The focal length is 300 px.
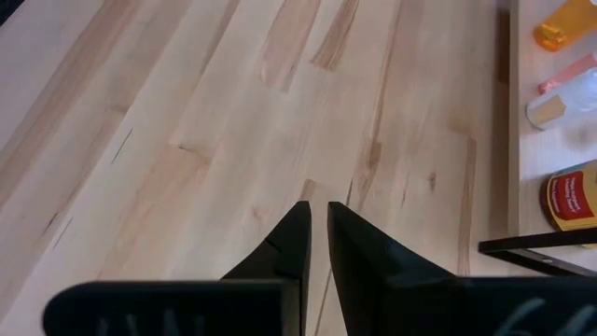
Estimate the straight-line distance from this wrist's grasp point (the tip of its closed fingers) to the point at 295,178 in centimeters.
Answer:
18.0

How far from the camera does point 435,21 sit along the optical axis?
39.6 centimetres

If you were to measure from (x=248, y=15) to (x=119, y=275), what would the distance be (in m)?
0.289

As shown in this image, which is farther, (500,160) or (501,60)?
(501,60)

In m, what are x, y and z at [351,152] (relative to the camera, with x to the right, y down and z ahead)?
(0.054, -0.013, 0.309)

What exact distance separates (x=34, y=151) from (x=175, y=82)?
13.1 centimetres

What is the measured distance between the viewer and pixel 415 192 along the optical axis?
0.308 metres

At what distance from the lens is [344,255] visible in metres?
0.085

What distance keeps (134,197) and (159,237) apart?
0.146 ft

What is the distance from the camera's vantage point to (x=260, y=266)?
63mm

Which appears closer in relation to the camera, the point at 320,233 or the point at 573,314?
the point at 573,314

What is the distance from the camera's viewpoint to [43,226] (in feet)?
0.842

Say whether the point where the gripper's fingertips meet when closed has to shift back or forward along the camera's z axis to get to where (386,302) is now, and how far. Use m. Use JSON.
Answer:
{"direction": "back", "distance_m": 0.050}

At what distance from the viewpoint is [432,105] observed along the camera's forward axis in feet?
1.144

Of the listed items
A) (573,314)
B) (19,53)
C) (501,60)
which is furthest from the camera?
(501,60)

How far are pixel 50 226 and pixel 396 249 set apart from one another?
0.302 m

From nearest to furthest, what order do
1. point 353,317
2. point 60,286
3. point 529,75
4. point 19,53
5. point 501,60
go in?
point 353,317 < point 60,286 < point 19,53 < point 529,75 < point 501,60

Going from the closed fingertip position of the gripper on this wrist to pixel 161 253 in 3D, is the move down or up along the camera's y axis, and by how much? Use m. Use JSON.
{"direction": "down", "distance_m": 0.059}

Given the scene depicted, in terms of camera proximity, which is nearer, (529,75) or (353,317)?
(353,317)

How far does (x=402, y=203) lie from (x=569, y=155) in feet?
0.580

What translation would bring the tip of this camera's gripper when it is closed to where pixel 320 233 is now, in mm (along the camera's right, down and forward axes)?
(10, 43, 166)

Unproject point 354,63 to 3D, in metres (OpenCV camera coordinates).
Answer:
(0.064, -0.116, 0.348)

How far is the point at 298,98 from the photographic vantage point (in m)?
0.319

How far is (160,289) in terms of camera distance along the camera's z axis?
1.33 inches

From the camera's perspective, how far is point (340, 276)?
0.091 metres

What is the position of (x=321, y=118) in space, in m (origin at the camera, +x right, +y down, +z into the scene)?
(0.024, -0.049, 0.316)

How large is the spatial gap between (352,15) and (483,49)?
18.1cm
